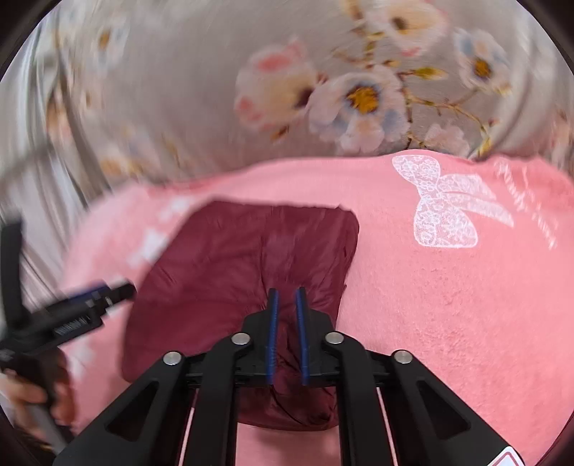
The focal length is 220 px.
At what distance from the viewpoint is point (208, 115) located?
412 millimetres

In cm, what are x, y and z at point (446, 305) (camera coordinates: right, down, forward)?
(17.3, 7.1, 19.0)

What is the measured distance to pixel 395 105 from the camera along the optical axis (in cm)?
36.1

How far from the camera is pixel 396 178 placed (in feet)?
1.28

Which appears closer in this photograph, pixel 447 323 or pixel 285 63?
pixel 447 323

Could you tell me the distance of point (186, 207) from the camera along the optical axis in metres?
0.50

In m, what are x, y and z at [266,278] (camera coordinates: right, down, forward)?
(-0.019, 0.034, 0.193)

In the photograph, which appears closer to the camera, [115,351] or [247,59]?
[115,351]

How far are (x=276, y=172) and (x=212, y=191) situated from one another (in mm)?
171

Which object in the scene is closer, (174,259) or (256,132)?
(174,259)

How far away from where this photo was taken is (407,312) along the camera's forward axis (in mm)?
202

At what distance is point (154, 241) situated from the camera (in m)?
0.44

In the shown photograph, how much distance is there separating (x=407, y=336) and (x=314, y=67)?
1.470 feet

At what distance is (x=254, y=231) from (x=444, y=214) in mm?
291

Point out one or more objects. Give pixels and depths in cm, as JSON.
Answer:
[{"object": "pink blanket", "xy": [448, 305], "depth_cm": 18.9}, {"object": "jacket", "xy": [233, 258], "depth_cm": 21.8}]

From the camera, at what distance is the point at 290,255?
0.20 m

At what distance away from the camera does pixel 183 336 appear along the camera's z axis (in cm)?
16.5

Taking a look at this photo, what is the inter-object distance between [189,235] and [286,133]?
322 mm
